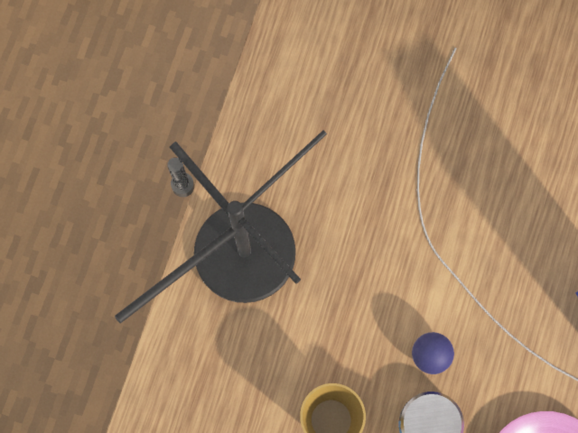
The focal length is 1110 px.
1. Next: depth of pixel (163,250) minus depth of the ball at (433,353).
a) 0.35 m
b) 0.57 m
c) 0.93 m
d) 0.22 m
c)
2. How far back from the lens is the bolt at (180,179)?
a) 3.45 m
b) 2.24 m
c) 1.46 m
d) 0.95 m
c)
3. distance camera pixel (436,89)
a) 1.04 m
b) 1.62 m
b)
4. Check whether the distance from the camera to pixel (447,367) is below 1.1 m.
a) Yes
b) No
b)
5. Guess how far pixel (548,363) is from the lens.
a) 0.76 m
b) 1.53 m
b)
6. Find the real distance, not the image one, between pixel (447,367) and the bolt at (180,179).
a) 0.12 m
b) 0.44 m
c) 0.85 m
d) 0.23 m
b)
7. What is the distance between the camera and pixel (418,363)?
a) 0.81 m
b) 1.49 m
b)
